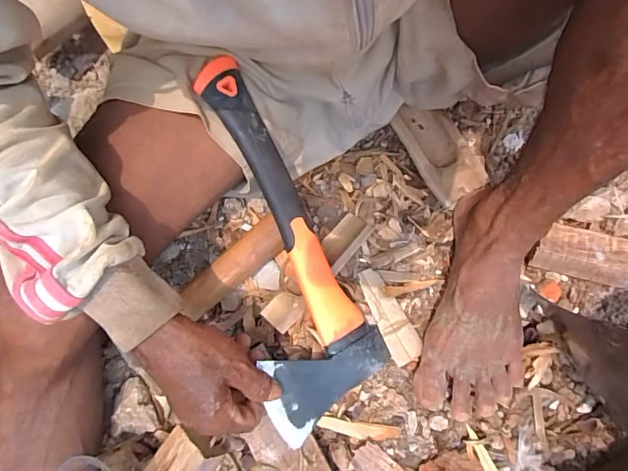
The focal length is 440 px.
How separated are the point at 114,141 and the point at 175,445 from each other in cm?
28.5

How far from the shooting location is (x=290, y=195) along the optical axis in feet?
1.408

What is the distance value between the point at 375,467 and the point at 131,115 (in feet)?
1.324

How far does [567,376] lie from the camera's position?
1.463 ft

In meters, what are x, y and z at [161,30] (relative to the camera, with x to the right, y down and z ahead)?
(-0.094, -0.126, 0.272)

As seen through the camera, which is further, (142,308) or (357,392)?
(357,392)

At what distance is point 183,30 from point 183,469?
0.364 m

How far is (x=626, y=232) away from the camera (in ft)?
1.542

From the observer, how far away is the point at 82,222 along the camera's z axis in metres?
0.311

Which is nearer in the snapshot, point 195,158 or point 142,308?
point 142,308

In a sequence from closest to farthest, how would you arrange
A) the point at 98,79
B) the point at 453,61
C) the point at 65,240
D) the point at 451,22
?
the point at 65,240 → the point at 451,22 → the point at 453,61 → the point at 98,79

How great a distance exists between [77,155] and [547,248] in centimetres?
43.0

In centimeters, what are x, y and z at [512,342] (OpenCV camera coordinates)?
(19.7, 10.6, 44.1)

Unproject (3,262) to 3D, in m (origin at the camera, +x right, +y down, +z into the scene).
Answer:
(-0.236, 0.021, 0.337)

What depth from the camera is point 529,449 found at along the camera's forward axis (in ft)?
1.383

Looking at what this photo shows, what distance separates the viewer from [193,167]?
0.417 m

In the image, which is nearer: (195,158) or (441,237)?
(195,158)

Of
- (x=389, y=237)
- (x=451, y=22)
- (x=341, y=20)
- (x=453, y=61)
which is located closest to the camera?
(x=341, y=20)

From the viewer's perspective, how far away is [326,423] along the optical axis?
443 millimetres

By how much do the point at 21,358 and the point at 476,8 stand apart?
44.2 cm

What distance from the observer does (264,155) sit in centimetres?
42.5

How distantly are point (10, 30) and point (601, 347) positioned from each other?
508 millimetres

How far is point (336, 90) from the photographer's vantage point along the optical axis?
414mm
